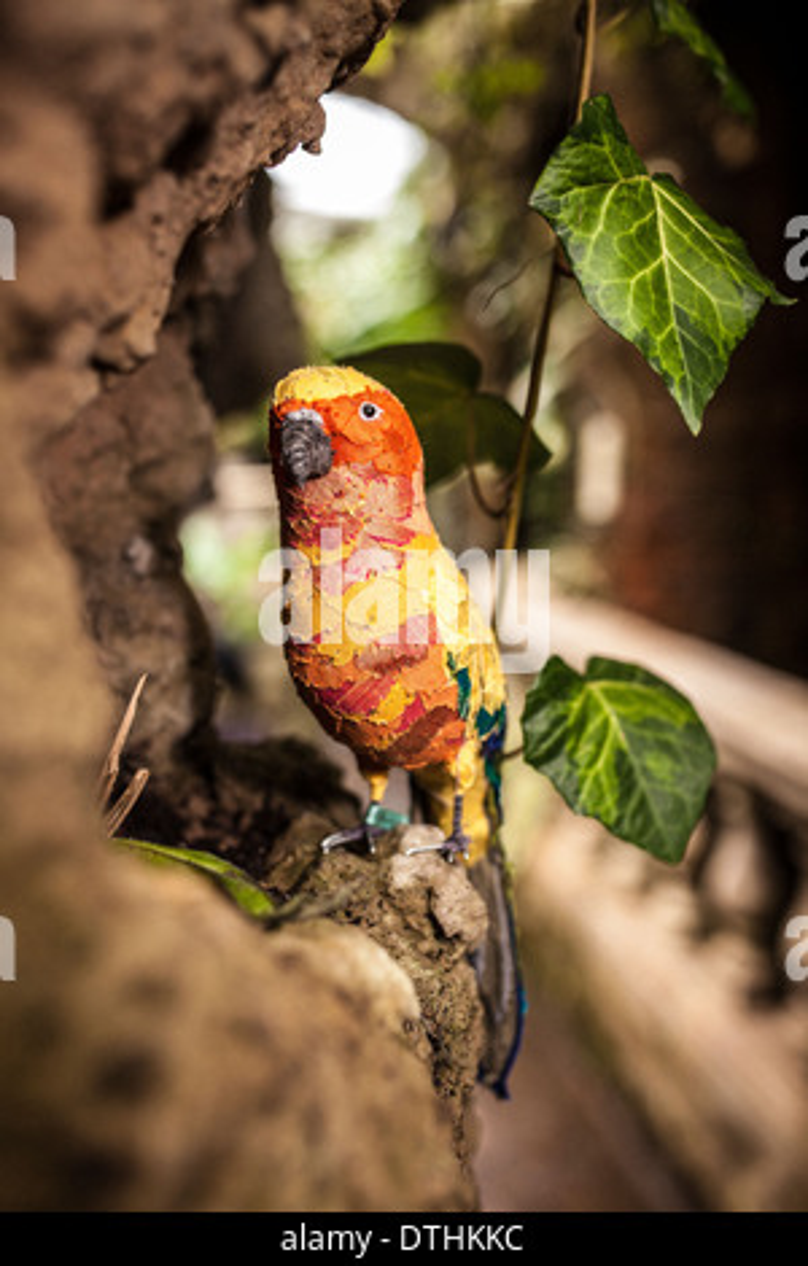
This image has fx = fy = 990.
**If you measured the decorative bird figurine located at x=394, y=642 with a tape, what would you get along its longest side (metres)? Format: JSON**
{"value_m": 0.24}

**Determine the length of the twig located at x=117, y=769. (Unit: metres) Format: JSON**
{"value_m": 0.05}

